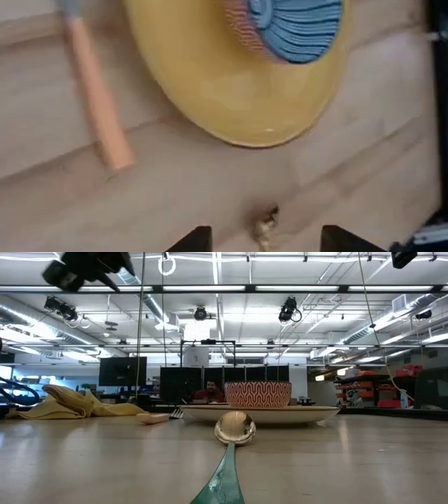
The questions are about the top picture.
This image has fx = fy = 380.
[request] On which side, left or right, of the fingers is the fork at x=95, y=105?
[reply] Left
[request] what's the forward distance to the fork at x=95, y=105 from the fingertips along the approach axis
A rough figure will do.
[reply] 7in
